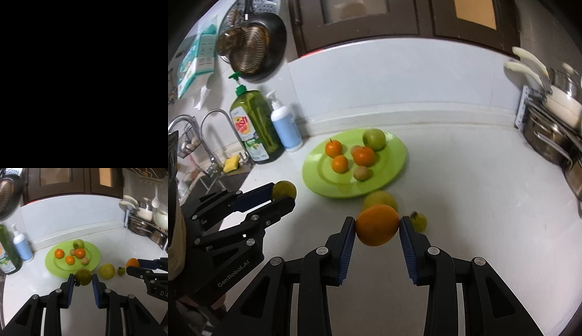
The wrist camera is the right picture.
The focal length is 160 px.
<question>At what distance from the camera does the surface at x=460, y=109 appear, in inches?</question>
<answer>15.4</answer>
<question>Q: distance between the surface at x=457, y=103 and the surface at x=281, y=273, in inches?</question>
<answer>20.2</answer>
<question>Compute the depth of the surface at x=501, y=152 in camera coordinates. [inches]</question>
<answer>12.3</answer>
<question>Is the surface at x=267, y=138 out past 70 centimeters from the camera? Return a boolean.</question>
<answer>false</answer>
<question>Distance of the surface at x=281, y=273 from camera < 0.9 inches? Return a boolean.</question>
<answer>false</answer>
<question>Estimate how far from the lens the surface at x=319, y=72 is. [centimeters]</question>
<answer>33.9</answer>
